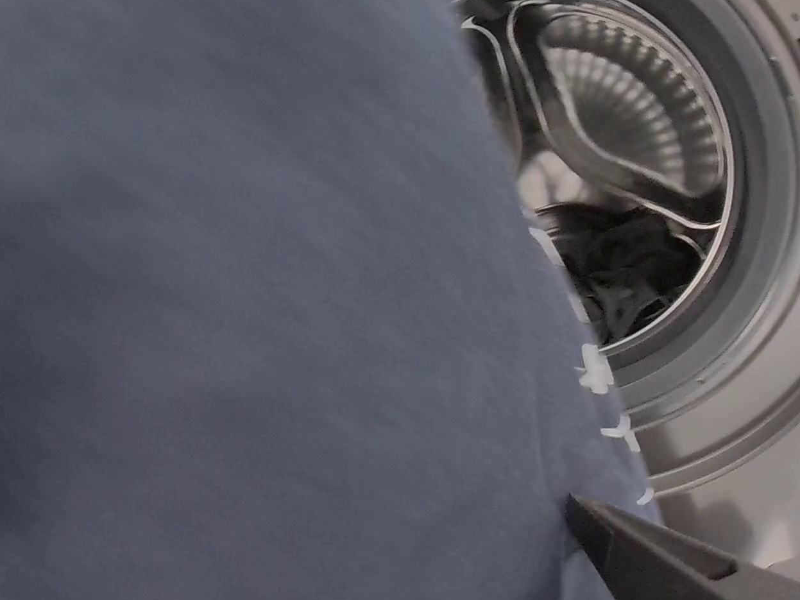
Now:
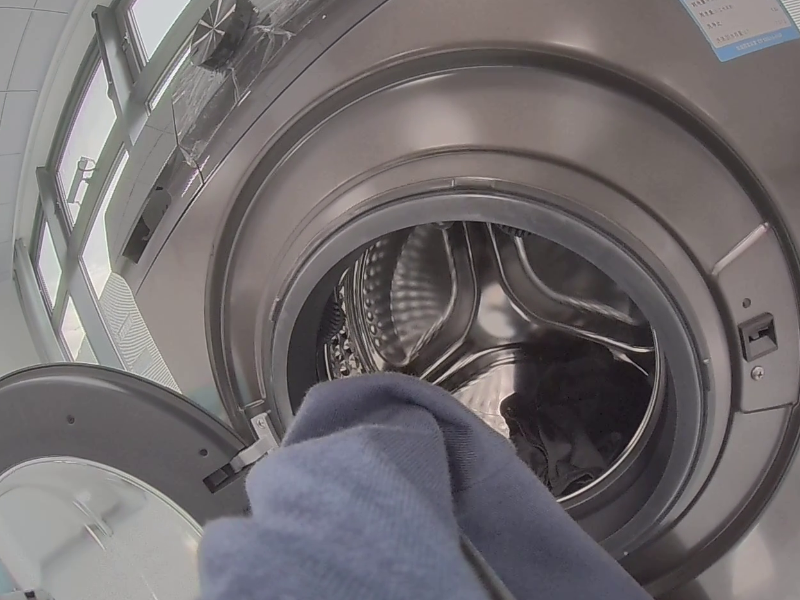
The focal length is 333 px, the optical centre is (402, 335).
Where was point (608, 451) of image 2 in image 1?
[677, 293]
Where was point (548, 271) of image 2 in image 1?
[594, 124]
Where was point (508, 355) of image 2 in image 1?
[550, 224]
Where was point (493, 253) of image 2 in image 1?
[535, 109]
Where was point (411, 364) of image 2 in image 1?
hidden
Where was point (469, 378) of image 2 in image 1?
hidden
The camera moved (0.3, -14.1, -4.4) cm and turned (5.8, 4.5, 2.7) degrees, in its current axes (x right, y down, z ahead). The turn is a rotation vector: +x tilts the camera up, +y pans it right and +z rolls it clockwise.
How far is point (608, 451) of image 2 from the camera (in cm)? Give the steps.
Match in image 1: (677, 293)
Lens distortion: too large to triangulate
Estimated depth ≈ 30.0 cm
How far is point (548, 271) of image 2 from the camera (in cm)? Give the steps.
Match in image 1: (594, 124)
Lens distortion: too large to triangulate
Estimated depth ≈ 41.8 cm
